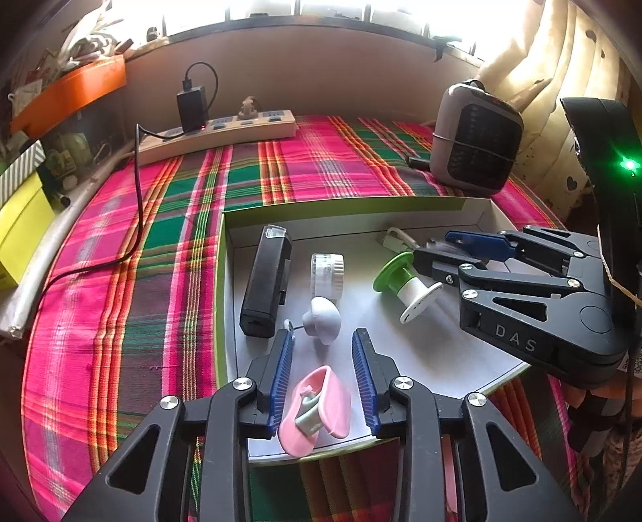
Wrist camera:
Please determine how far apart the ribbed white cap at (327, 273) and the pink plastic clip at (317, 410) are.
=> 7.5cm
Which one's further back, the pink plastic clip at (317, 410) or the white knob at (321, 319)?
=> The white knob
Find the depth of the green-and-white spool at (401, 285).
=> 14.1cm
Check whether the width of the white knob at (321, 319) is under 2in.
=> Yes
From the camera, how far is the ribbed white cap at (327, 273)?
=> 13.8cm
